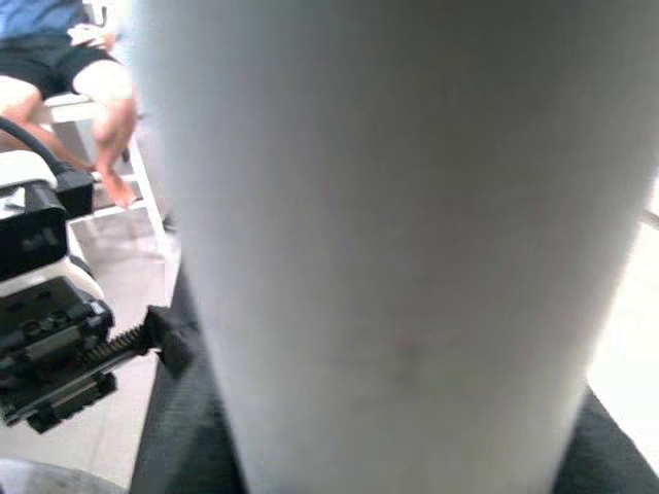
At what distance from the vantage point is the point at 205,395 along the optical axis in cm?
6.7

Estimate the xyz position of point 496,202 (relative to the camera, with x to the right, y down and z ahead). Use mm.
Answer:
(19, -5, 47)

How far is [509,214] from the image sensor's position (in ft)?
0.15

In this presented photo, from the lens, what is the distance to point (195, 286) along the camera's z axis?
0.06 m

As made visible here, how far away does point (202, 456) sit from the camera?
6.2cm

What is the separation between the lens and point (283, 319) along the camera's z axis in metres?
0.05

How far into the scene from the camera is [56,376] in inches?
7.58

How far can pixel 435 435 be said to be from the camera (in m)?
0.06

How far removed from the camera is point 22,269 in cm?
18.0

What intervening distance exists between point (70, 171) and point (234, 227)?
0.18 meters

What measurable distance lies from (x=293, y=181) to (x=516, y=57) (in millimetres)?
26

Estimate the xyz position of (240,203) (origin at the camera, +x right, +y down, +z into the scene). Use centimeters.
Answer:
(-1.0, -0.5, 5.0)

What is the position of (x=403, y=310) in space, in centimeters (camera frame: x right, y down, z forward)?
(0.9, 0.8, 5.2)

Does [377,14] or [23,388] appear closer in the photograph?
[377,14]

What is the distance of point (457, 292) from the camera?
0.05m

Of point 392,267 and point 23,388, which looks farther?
point 23,388

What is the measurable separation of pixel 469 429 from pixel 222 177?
49mm

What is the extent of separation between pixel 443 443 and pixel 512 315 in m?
0.02

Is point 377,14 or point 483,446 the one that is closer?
point 377,14

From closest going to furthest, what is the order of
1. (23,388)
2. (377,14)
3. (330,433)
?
(377,14)
(330,433)
(23,388)

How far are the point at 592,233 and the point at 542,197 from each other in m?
0.01

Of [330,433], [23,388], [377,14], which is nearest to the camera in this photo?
[377,14]

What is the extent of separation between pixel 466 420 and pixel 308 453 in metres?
0.02
